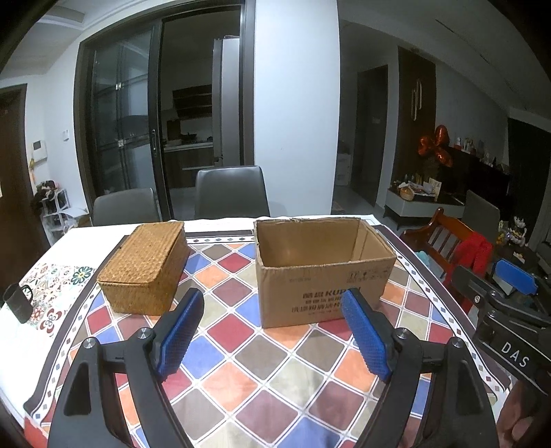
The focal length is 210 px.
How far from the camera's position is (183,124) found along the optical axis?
3.172 m

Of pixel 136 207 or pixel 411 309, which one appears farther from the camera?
pixel 136 207

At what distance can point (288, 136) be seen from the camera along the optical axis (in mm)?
1331

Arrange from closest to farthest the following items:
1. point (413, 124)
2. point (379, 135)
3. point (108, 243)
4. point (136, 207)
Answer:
point (108, 243)
point (136, 207)
point (413, 124)
point (379, 135)

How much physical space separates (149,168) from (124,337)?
154.9cm

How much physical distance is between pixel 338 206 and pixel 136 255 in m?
2.071

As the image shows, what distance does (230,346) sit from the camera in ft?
1.081

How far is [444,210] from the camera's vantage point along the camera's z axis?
2.126m

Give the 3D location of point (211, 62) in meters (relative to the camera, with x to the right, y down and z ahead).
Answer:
(-0.978, -2.765, 2.464)

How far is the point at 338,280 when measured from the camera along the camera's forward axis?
31.5cm

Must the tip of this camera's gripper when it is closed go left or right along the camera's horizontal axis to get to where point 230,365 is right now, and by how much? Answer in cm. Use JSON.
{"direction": "left", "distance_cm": 6.9}

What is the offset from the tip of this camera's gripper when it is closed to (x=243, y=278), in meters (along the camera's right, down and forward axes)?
(-0.070, 0.070, 0.360)

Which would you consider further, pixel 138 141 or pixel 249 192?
pixel 138 141

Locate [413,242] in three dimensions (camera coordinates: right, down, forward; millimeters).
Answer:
(634, 35, 805)

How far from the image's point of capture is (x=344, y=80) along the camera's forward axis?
2811 millimetres

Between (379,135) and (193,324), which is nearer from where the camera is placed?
(193,324)

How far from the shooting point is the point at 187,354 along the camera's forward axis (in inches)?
12.06

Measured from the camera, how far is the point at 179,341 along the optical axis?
3.10 inches

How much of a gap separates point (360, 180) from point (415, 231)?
2.754m

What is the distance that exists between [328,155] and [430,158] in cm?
183.0

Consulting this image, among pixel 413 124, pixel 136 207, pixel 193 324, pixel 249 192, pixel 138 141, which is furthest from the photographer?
pixel 413 124

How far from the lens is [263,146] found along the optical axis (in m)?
1.355

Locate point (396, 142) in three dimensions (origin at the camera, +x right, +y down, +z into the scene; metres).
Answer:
(1.501, -1.118, 2.087)

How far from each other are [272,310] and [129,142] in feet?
5.694

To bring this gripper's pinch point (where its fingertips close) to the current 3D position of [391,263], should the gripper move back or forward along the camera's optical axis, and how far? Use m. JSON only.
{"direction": "forward", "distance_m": 0.183}

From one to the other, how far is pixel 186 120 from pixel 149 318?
3.764 meters

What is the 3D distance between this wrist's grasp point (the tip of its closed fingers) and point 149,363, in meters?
0.087
